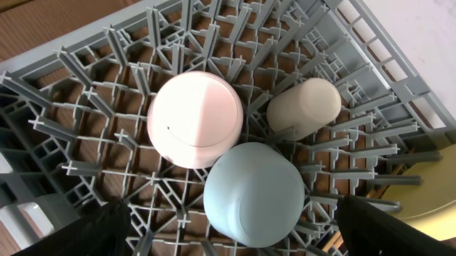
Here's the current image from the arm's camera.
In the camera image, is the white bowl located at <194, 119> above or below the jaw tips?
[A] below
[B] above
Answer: [B] above
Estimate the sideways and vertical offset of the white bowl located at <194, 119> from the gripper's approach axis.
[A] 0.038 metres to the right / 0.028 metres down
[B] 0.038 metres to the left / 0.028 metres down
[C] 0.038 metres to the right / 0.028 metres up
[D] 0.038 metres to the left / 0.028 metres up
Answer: [B] 0.038 metres to the left / 0.028 metres down
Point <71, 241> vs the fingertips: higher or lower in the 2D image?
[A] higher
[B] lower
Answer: [B] lower
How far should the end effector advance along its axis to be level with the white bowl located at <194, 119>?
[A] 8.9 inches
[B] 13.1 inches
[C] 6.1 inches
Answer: [C] 6.1 inches
